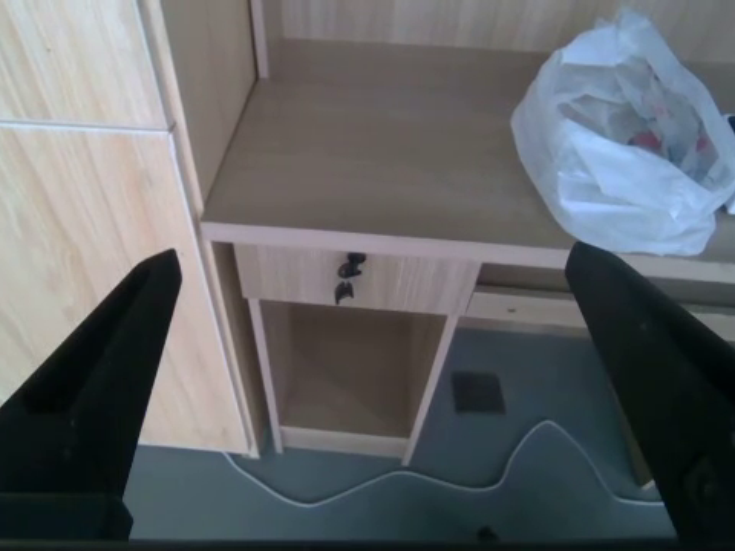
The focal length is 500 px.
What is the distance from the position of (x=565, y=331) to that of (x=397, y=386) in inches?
18.75

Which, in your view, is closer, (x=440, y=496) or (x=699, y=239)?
(x=699, y=239)

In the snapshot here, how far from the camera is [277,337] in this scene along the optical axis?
794mm

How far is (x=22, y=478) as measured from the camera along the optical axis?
68 mm

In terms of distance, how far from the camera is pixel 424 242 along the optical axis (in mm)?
521

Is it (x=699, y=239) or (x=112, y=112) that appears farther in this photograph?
(x=699, y=239)

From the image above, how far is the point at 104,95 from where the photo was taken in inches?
15.98

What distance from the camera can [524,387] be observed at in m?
1.127

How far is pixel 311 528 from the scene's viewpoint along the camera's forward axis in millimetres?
916

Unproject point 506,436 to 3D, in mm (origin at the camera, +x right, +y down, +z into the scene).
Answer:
(285, 338, 1057)

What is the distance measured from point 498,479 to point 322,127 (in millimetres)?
767

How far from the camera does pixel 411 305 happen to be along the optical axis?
616 mm

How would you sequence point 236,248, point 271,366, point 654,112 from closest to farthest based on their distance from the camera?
1. point 236,248
2. point 654,112
3. point 271,366

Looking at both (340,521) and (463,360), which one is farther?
(463,360)

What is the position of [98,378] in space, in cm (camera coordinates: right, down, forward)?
(-4.8, 1.9, 8.5)

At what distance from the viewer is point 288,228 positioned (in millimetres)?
512

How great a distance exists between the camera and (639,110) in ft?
2.185

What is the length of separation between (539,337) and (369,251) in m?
0.818

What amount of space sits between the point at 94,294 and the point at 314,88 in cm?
40.1

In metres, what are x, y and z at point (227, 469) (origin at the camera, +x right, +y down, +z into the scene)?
(-0.279, 0.387, 0.962)

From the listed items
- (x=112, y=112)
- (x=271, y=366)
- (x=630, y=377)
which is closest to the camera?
(x=630, y=377)

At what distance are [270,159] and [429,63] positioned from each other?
318 millimetres

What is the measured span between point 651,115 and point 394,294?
0.391 meters
